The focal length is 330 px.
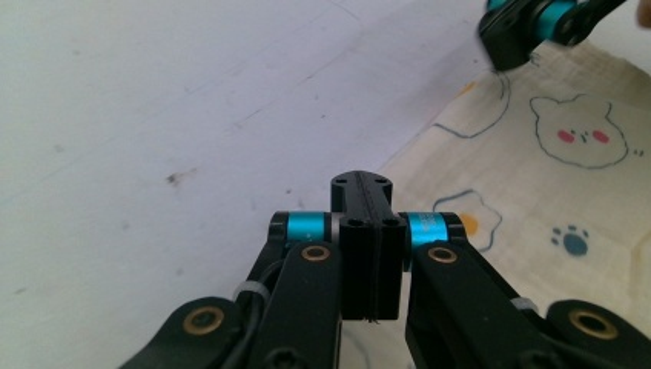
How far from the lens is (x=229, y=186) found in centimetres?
15.1

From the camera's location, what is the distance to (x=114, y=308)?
0.119 meters

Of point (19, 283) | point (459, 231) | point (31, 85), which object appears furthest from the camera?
point (31, 85)

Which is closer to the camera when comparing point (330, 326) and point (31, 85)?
point (330, 326)

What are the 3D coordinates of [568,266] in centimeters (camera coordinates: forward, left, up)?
(14.3, -10.5, -3.6)

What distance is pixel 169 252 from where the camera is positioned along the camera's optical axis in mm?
132

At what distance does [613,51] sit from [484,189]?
177 mm

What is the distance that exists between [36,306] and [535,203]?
0.690 feet

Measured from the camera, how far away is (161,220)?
13.9 centimetres

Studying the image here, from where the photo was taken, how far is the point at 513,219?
6.05 inches

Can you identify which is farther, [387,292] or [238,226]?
[238,226]

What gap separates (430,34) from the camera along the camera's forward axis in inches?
9.01

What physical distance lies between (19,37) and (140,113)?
0.100 metres

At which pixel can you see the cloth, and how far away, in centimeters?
(553, 177), 16.9 centimeters

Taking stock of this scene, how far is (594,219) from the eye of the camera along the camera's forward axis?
6.21 inches

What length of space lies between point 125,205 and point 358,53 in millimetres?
157

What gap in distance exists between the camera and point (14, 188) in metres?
0.141

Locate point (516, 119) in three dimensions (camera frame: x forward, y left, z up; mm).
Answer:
(188, -108, 37)
